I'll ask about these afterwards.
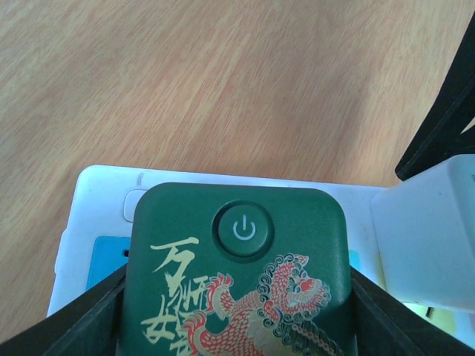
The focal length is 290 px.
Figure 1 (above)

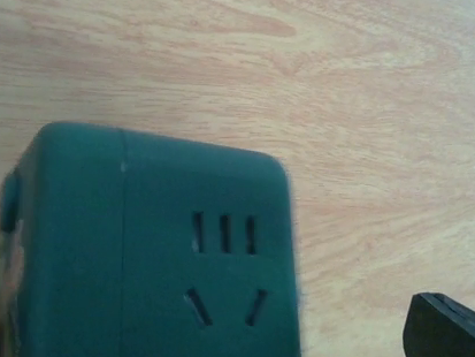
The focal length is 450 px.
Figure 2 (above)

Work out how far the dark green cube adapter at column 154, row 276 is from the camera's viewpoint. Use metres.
0.080 m.
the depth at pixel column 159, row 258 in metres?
0.081 m.
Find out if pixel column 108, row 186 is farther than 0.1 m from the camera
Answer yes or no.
No.
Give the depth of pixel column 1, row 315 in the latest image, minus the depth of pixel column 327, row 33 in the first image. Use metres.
-0.119 m.
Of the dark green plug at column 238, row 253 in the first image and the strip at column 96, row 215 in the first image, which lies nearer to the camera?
The dark green plug.
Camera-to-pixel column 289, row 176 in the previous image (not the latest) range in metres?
0.174 m.
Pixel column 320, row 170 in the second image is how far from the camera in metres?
0.198 m.
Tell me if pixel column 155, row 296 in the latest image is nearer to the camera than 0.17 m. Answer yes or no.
Yes.
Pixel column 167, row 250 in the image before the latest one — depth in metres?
0.069 m.
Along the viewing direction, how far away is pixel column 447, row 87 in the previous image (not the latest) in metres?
0.103 m.
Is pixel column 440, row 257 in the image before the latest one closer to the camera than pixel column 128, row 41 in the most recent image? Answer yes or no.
Yes.
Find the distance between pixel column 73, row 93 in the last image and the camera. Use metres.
0.139 m.
